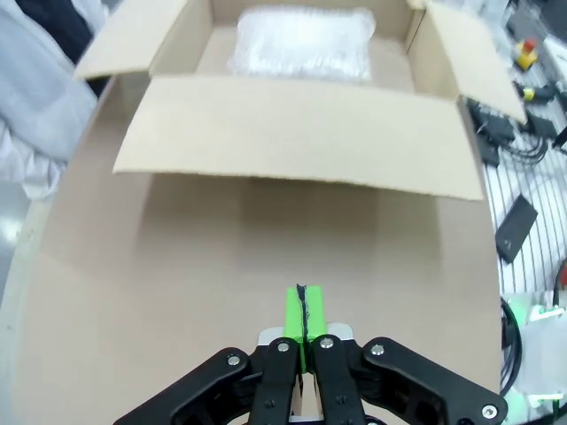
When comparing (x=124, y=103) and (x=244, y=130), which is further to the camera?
(x=124, y=103)

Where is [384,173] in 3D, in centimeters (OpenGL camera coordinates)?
(8.5, 3.6, -25.9)

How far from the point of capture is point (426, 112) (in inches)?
11.72

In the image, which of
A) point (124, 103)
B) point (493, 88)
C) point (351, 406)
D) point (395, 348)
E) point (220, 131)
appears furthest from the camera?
point (124, 103)

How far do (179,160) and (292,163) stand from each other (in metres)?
0.096

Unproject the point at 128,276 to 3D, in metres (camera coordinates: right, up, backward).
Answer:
(-0.174, -0.068, -0.333)

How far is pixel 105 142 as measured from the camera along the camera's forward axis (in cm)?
40.6

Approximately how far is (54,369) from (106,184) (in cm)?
24.8

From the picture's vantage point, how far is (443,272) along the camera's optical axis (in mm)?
338

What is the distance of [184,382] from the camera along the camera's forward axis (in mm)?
88

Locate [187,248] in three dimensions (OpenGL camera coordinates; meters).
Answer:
(-0.106, -0.035, -0.348)

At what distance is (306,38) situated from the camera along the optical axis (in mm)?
392

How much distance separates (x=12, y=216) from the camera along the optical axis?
1.331 meters

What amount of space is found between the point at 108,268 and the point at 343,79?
0.368 metres

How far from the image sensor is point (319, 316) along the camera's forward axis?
127 mm

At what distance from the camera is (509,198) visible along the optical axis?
54.4cm

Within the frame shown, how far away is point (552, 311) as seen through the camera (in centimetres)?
37.8

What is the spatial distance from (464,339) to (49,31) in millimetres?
768

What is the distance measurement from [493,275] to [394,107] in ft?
0.783

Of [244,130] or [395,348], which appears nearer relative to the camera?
[395,348]

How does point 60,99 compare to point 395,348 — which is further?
point 60,99

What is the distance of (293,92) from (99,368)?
363 millimetres

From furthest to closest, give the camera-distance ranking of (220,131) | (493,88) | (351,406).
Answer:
(493,88), (220,131), (351,406)
